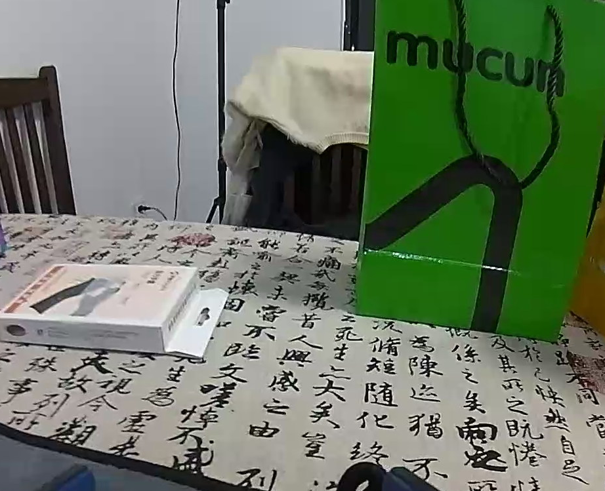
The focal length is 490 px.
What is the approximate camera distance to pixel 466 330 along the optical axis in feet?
1.18

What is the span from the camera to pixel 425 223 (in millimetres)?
345

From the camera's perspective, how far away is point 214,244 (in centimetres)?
49.5

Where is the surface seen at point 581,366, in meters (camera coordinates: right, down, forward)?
(0.215, 0.079, 0.320)

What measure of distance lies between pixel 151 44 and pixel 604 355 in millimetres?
1552

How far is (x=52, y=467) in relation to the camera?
18.5 centimetres

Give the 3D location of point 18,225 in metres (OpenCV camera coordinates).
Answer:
(-0.364, -0.043, 0.562)

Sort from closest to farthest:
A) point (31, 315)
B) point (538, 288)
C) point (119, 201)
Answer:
point (31, 315)
point (538, 288)
point (119, 201)

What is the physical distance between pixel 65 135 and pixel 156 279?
98.6cm

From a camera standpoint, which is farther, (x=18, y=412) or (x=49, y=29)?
(x=49, y=29)

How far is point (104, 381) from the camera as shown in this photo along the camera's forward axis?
10.54 inches

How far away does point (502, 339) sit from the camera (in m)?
0.35

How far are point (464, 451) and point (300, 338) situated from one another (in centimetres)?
13.9

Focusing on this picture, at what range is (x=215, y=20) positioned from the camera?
1507 millimetres

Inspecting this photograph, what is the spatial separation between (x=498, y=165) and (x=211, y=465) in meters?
0.27

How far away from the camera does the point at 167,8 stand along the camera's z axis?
1501 millimetres

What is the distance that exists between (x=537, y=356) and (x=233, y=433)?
233 mm

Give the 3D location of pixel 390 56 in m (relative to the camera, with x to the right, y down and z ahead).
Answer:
(0.061, -0.131, 0.312)

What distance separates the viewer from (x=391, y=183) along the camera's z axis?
342 millimetres

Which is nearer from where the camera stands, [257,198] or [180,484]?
[180,484]

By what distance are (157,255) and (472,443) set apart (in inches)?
13.33

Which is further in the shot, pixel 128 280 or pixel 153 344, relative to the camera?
pixel 128 280

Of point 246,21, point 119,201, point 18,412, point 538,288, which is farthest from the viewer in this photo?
point 246,21
